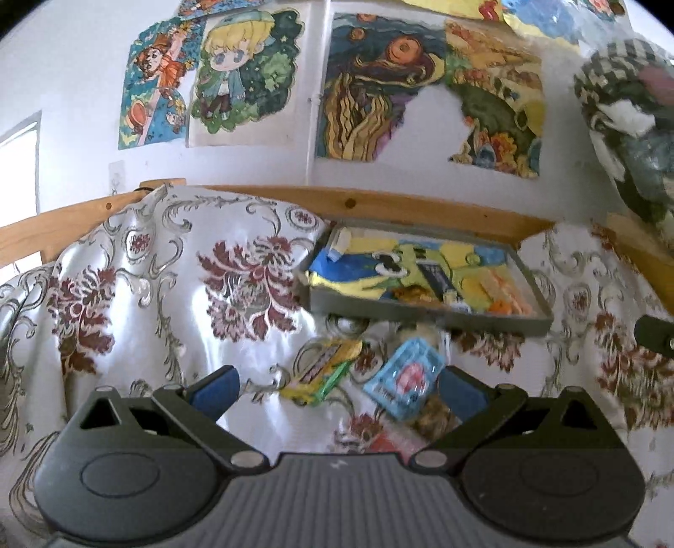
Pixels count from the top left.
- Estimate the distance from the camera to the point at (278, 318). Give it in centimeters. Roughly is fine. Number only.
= 40
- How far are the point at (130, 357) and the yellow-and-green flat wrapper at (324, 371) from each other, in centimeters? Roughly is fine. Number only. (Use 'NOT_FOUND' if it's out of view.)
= 22
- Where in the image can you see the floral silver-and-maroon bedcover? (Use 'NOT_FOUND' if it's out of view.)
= (176, 295)
